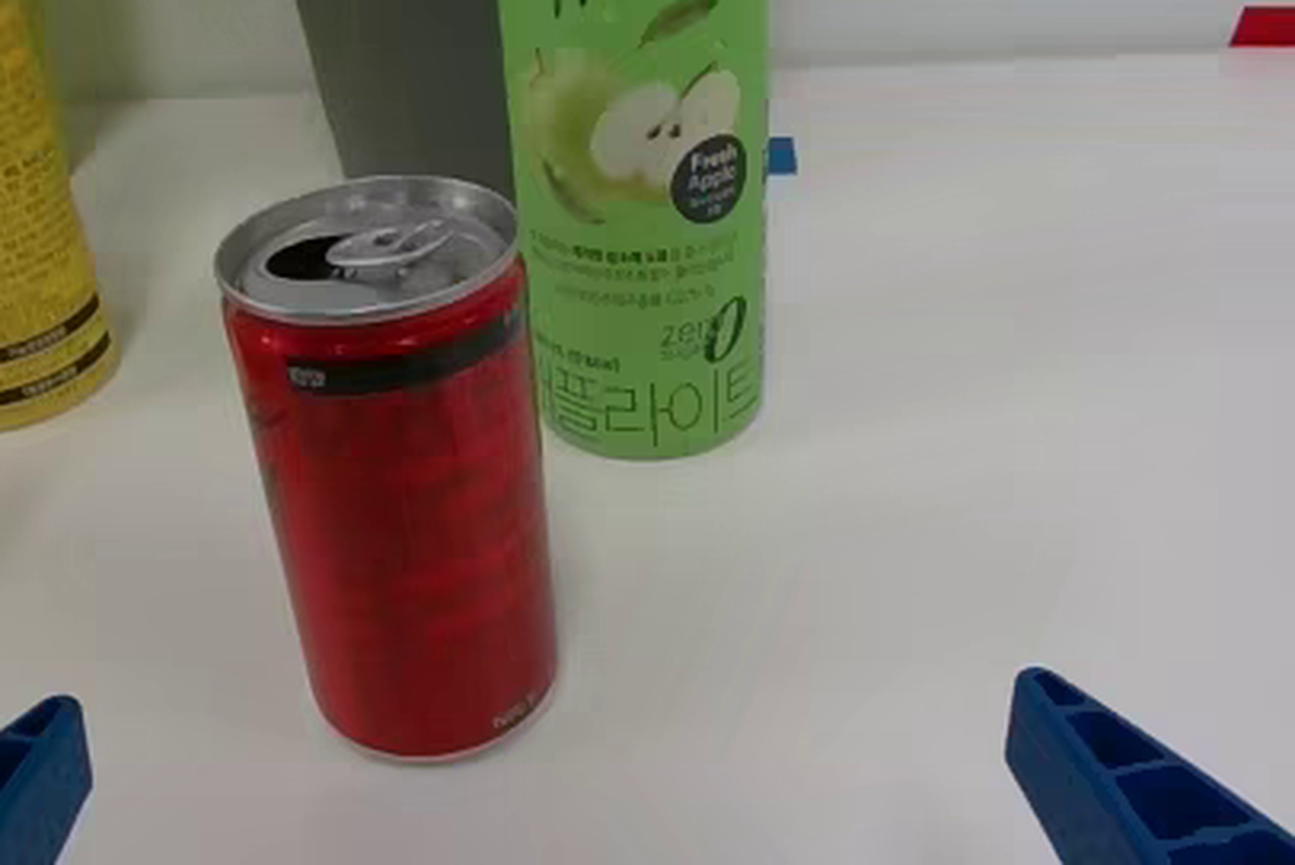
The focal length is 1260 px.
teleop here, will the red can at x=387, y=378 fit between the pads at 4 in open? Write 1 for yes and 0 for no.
1

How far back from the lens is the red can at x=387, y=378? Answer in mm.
Depth: 197 mm.

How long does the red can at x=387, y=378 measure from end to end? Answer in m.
Maybe 0.112 m.

